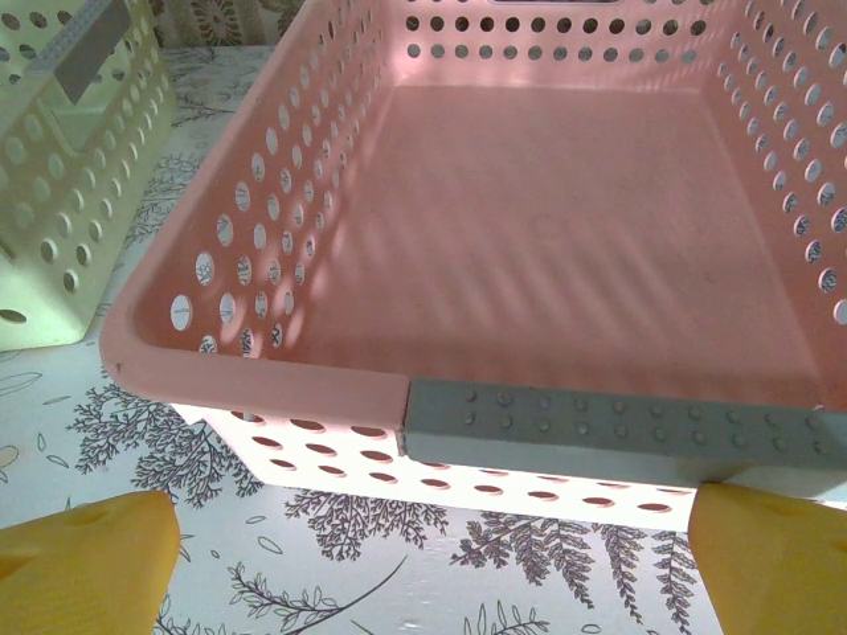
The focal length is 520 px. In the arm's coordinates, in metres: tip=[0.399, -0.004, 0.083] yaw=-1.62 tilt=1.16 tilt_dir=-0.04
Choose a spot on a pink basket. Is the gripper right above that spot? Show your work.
Pink basket: pixel (265, 266)
Going straight down, the gripper lands at: (440, 605)
Error right in the picture ≈ -0.052 m
Error up in the picture ≈ 0.089 m
Picture right, in the arm's axes = (cos(yaw), sin(yaw)) = (cos(-1.62), sin(-1.62)) = (-0.049, -0.999)
Picture up, in the arm's axes = (-sin(yaw), cos(yaw)) = (0.999, -0.049)
Move = error right · picture right + error up · picture up = -0.052 · (-0.049, -0.999) + 0.089 · (0.999, -0.049) = (0.091, 0.048) m
New position = tip + move = (0.399, -0.004) + (0.091, 0.048) = (0.490, 0.044) m
Length of the move = √(0.091² + 0.048²) = 0.103 m
Lined up (within 0.02 m)? 0.103 ≥ 0.02, so no
